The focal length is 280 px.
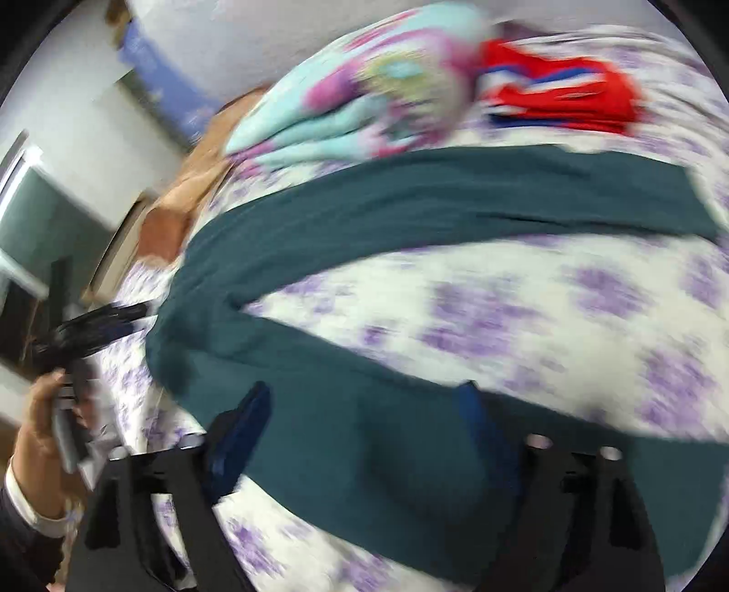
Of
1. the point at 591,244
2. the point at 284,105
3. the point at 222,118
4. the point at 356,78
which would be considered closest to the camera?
the point at 591,244

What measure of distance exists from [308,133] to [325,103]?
62 mm

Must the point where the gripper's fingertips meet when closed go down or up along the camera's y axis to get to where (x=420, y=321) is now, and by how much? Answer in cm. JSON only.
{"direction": "up", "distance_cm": 2.9}

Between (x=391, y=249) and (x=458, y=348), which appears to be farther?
(x=391, y=249)

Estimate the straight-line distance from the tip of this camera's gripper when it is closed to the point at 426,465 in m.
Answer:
0.057

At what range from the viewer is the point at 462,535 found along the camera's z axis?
4.02 inches

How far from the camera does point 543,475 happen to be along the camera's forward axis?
0.173 feet

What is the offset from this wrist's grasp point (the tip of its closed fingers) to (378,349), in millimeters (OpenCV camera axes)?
(7, -11, 54)

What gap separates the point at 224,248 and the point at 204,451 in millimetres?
311

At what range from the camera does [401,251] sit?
8.22 inches

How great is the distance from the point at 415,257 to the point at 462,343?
2.89 inches

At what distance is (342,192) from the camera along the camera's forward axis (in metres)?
0.268

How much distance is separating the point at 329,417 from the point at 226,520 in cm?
14.6

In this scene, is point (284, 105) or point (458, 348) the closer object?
point (458, 348)

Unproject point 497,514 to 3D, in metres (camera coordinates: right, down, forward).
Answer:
(0.066, 0.103, 0.101)

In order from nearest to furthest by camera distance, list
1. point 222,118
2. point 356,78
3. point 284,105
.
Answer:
point 356,78 < point 284,105 < point 222,118

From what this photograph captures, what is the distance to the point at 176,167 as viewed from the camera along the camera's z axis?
1.135m

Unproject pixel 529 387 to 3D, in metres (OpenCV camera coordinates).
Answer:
(0.093, 0.044, 0.136)

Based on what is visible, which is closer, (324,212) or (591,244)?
(591,244)

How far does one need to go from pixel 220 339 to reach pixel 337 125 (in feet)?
0.886

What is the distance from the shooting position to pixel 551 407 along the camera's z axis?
0.407ft

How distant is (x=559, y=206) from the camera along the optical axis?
167 mm

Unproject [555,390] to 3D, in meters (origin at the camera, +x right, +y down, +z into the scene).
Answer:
(0.107, 0.046, 0.128)

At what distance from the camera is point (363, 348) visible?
188 mm

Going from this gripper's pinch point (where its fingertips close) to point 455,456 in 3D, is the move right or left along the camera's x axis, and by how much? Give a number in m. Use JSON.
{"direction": "right", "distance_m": 0.046}

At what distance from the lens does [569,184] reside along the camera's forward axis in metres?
0.170

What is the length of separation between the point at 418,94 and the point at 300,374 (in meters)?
0.263
